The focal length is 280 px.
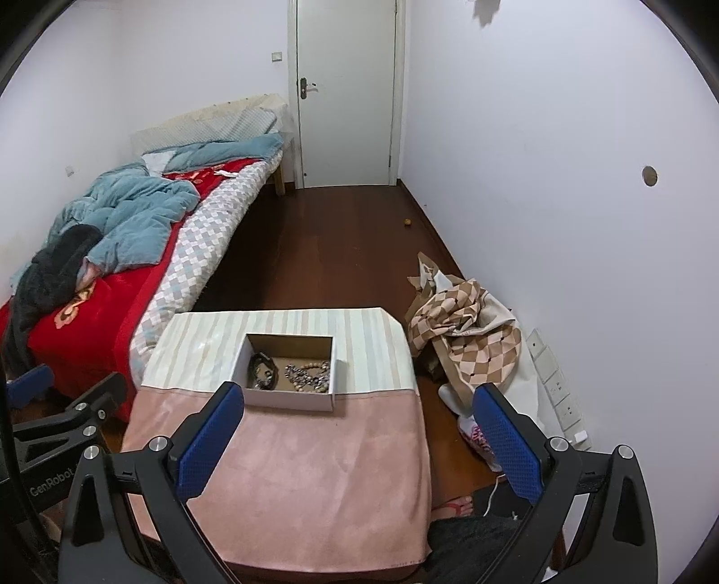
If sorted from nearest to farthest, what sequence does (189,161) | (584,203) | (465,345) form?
(584,203), (465,345), (189,161)

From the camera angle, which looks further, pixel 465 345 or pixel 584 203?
pixel 465 345

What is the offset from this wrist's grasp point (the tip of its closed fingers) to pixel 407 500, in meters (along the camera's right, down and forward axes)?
(0.078, 0.270, 0.223)

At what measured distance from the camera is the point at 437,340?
0.858m

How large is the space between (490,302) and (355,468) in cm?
79.7

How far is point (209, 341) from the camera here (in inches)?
22.39

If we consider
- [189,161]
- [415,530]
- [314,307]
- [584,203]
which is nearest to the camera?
[415,530]

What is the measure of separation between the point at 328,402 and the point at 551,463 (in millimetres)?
411

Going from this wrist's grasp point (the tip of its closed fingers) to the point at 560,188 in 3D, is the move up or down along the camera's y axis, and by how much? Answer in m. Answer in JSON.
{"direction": "up", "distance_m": 0.374}

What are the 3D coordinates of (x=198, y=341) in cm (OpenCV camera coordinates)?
(-36.8, 8.4, 56.6)

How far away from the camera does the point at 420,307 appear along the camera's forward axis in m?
0.985

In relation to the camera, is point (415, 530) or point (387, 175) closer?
point (415, 530)

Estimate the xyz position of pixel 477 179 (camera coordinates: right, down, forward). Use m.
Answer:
(0.533, -0.564, 1.061)

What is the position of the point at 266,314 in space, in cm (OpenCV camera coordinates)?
(-21.5, 2.2, 63.2)

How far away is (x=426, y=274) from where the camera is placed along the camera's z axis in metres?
1.065

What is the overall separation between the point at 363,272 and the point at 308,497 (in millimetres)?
1224

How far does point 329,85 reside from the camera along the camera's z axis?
1.705 metres

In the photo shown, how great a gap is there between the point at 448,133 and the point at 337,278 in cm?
102.0

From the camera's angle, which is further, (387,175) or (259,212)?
(387,175)

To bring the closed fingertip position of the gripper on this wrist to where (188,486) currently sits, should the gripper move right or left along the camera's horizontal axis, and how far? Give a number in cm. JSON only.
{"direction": "left", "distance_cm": 5.3}

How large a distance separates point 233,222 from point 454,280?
3.207 ft

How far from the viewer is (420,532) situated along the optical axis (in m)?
0.313

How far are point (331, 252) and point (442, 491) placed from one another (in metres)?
1.344

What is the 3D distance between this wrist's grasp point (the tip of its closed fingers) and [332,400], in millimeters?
329

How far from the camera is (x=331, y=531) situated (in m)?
0.314

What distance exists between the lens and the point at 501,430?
0.084 meters

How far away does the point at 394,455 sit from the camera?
0.411m
